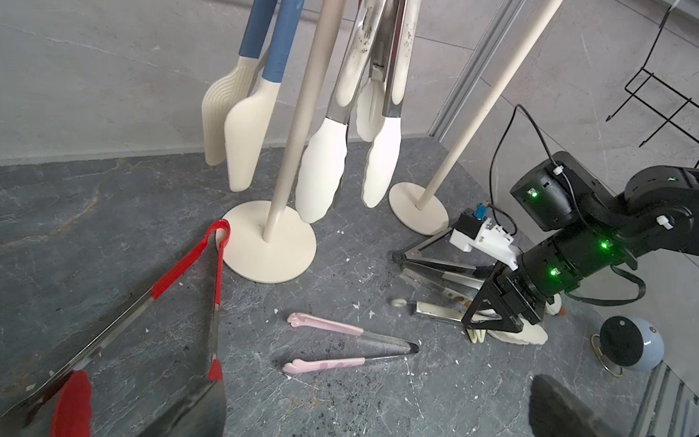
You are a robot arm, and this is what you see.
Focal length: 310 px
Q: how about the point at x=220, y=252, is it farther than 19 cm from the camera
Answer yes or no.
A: Yes
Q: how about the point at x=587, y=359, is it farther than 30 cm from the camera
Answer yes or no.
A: Yes
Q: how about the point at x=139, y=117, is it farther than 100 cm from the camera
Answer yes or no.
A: No
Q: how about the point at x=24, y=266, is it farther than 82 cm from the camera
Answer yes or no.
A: No
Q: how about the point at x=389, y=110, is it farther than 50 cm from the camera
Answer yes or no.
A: No
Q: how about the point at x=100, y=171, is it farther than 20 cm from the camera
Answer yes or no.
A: Yes
